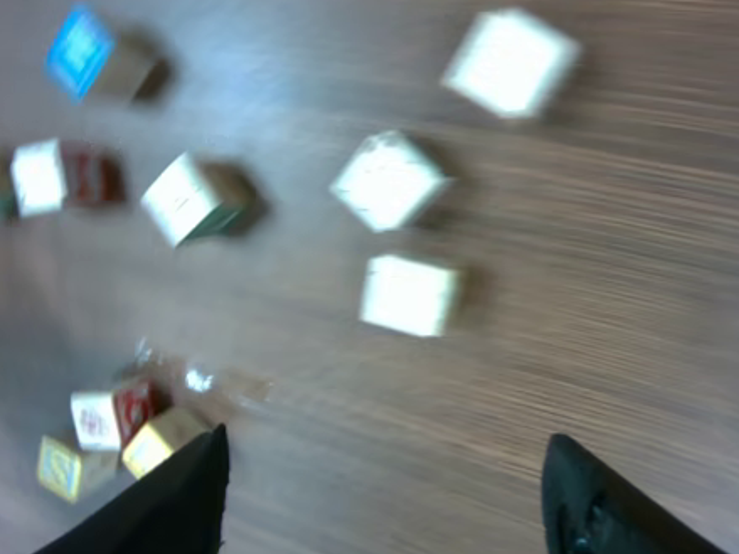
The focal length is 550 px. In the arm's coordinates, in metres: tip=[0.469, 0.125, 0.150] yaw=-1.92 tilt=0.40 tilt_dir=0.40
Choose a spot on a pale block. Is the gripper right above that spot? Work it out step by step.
Pale block: at (515, 58)
Where the gripper would land: (485, 290)
Offset right in the image: about 0.012 m
Offset up in the image: about 0.094 m
Image right, in the arm's axes = (cos(yaw), sin(yaw)) = (cos(-1.92), sin(-1.92)) = (-0.342, -0.940)
Image up, in the arm's axes = (-sin(yaw), cos(yaw)) = (0.940, -0.342)
Move = offset right * image right + offset up * image up = 0.012 * (-0.342, -0.940) + 0.094 * (0.940, -0.342) = (0.084, -0.043) m
Target = tip + move = (0.469, 0.125) + (0.084, -0.043) = (0.553, 0.082) m
Length of the move = sqrt(0.084^2 + (-0.043)^2) = 0.094 m
Lined up (within 0.02 m)? 0.094 >= 0.02, so no
